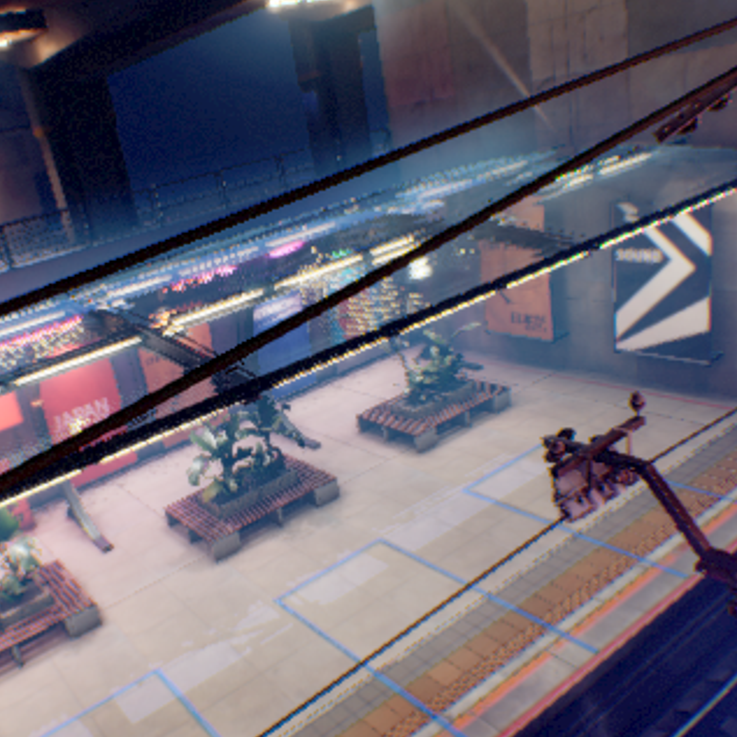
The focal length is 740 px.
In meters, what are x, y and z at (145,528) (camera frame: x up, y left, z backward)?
(-4.41, 6.17, -19.50)

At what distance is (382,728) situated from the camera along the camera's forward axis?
12421 mm

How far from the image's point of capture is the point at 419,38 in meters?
26.1

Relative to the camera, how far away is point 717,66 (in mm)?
20043

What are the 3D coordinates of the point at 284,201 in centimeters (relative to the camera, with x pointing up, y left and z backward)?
(62, 33, -278)

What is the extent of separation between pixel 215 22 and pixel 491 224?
35.5ft

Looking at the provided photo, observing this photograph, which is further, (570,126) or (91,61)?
(91,61)

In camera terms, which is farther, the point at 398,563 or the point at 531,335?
the point at 531,335

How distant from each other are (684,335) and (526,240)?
9.31 meters

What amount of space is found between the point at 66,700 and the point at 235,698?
348cm

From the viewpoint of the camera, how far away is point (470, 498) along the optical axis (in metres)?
19.0

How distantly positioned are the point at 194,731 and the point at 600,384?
16.6m

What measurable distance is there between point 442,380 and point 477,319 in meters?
5.68

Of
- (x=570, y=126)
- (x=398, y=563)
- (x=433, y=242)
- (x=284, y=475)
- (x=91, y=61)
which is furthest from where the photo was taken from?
(x=91, y=61)

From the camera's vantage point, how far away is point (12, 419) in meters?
20.1

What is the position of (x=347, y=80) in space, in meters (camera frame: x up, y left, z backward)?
(14.23, 1.34, -37.74)

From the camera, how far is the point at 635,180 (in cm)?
2244

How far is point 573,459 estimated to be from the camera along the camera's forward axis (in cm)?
736

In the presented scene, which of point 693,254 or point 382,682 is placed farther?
point 693,254

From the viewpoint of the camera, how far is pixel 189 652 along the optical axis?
14.6 metres

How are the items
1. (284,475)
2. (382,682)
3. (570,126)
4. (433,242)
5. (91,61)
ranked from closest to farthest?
(433,242) → (382,682) → (284,475) → (570,126) → (91,61)

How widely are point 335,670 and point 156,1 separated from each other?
17.1 metres

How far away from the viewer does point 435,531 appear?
17828 millimetres
